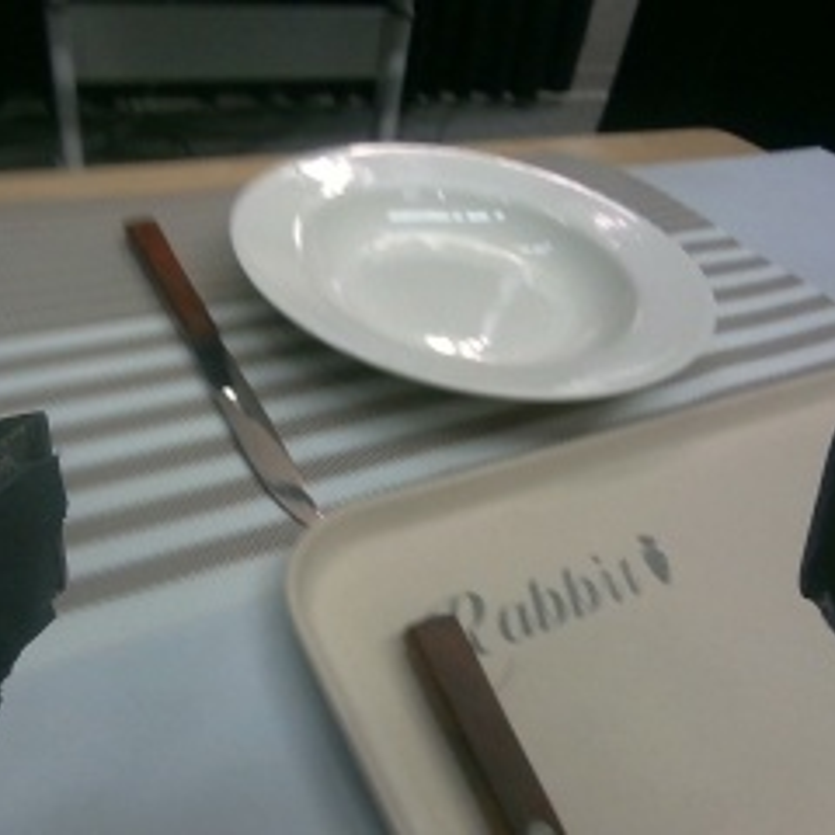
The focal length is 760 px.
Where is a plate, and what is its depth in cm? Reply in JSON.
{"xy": [457, 266], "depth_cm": 37.6}
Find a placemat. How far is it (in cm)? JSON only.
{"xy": [33, 321], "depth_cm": 30.9}
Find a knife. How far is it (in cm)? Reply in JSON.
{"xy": [266, 457], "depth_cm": 26.5}
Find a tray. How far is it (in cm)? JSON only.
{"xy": [603, 551], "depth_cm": 25.2}
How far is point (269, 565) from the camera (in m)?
0.233
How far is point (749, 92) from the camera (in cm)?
123.5
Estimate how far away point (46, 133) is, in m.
1.905
